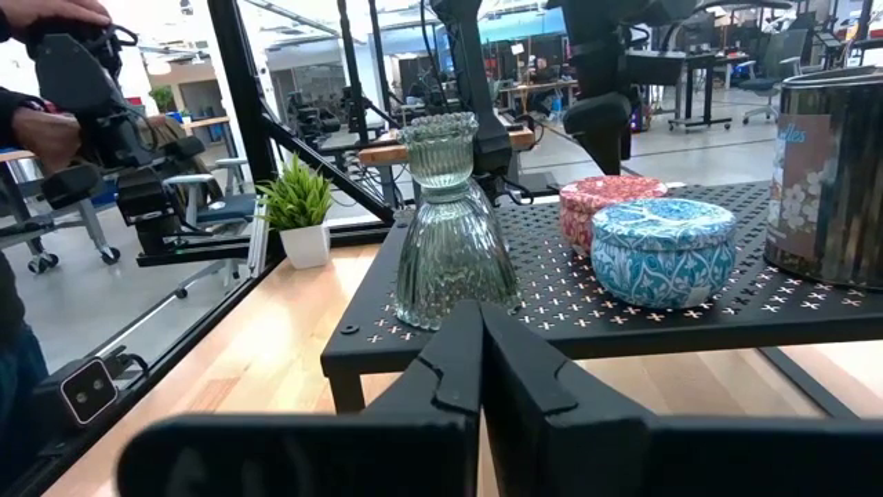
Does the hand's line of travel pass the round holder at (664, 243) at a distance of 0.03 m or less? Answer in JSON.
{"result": false}
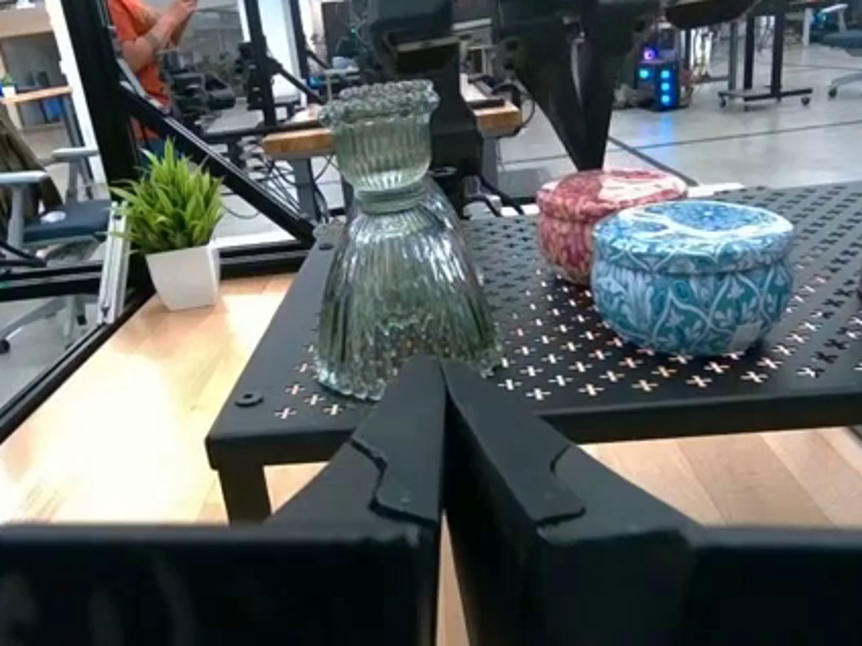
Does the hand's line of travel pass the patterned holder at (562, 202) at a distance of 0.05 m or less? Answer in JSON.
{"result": false}
